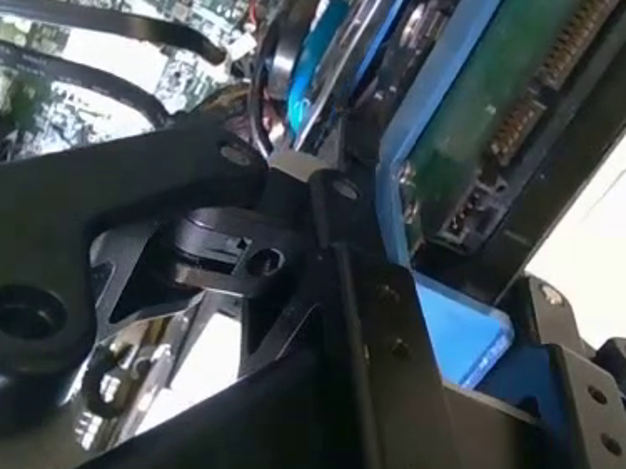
- Is the gap between the camera and the point at (62,19) smaller than 10 centimetres?
= No
- depth of the point at (22,184)
I need it in cm. Number only.
= 8.2
- Roughly how far is the point at (333,342) from the point at (583,151) in the actual scene (cm)? Number only.
= 5.2
- Please report the distance between the lens and the point at (518,346). I need it in cm. Number only.
= 10.9
